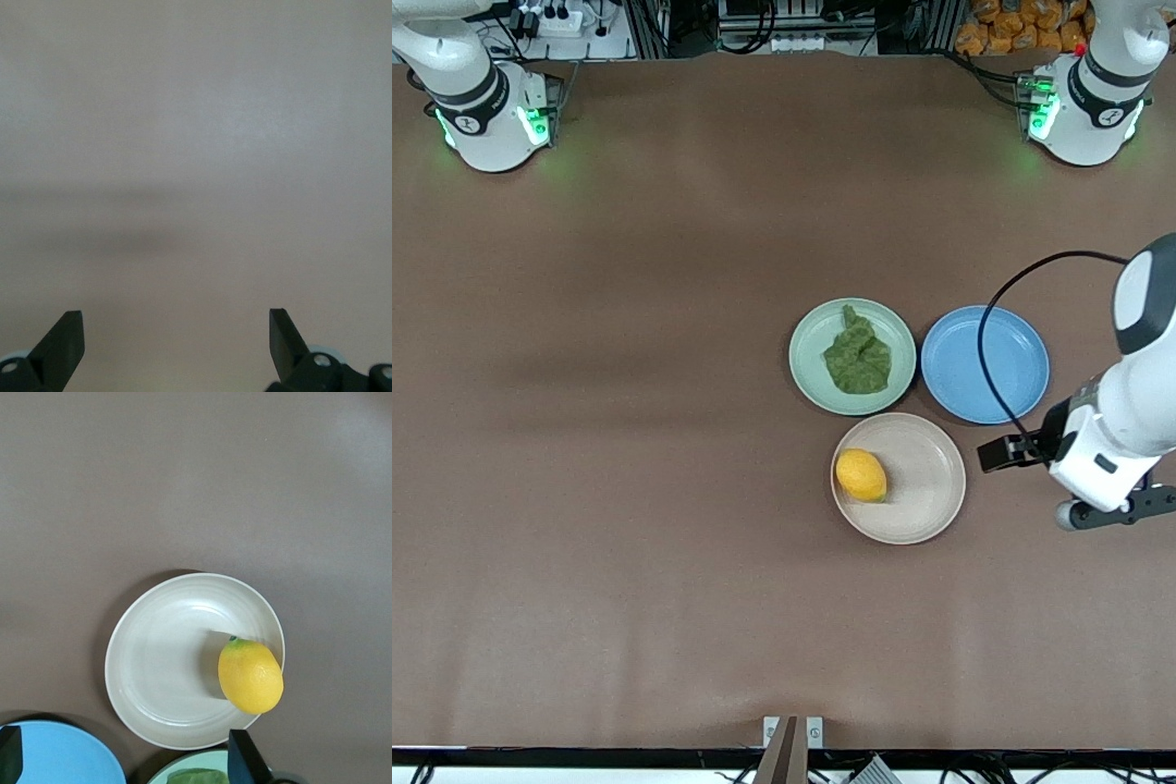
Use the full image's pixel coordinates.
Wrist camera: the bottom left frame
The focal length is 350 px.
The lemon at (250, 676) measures 6.7cm across.
